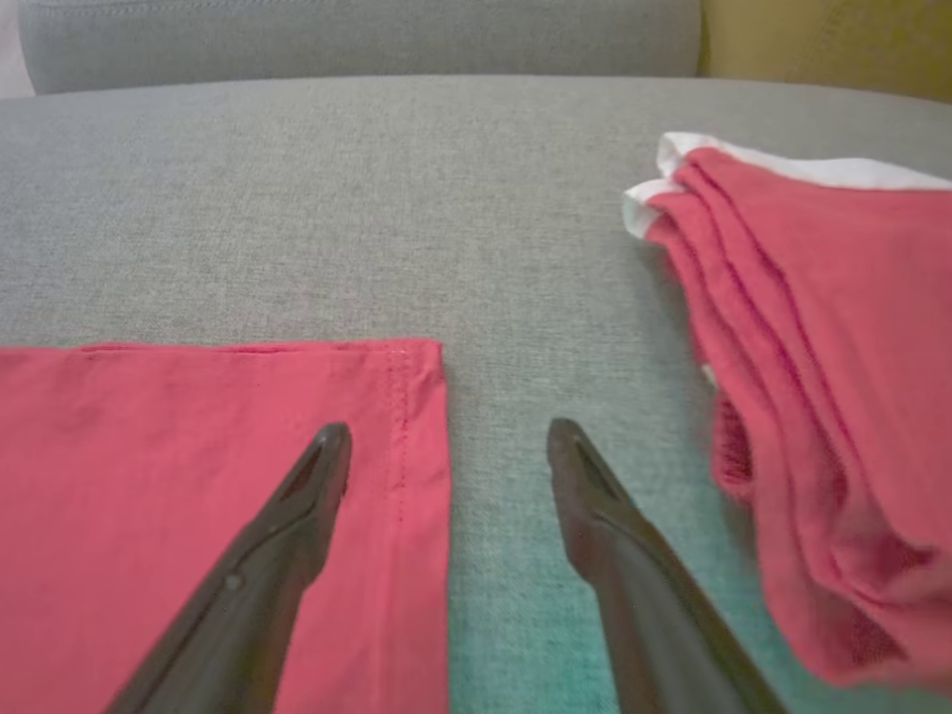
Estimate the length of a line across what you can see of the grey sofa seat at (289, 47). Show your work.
Actual span ≈ 52.9 cm
Edge pixels: (23, 47), (698, 47)
Span in the image = 698 − 23 = 675 px
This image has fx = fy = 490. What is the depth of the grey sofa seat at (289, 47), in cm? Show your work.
Distance from the camera = focal length × actual span / span in the image = 490 × 52.9 / 675 = 38.4 cm
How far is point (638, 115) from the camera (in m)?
0.206
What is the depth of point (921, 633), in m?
0.079
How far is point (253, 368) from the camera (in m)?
0.141
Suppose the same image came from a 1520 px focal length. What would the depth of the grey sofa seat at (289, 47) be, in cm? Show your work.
Distance from the camera = focal length × actual span / span in the image = 1520 × 52.9 / 675 = 119.1 cm
